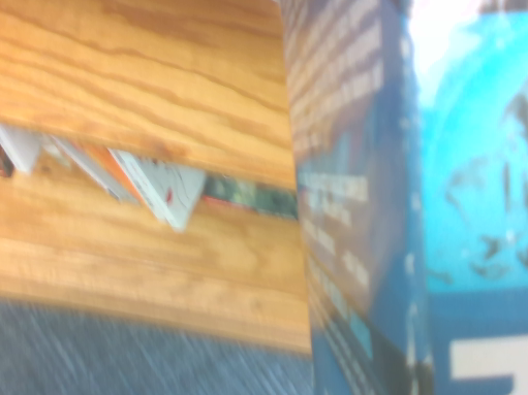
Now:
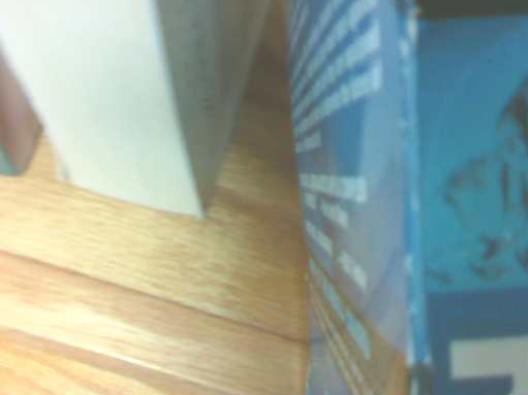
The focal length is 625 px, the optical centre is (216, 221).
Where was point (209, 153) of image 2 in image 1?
out of view
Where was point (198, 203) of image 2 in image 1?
out of view
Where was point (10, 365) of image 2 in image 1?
out of view
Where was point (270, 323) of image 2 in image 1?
out of view
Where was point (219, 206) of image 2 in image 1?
out of view
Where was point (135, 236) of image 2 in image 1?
out of view
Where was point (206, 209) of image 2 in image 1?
out of view
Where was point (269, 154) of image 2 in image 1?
out of view
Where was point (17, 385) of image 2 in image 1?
out of view
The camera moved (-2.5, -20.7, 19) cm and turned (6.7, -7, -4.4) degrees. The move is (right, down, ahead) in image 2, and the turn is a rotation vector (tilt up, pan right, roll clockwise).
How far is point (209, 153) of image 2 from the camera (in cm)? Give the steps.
Same point in image 1: out of view, so can't triangulate
Depth by eye ≈ 17.5 cm
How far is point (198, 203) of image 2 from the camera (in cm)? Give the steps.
Same point in image 1: out of view, so can't triangulate
Depth by eye ≈ 17.5 cm
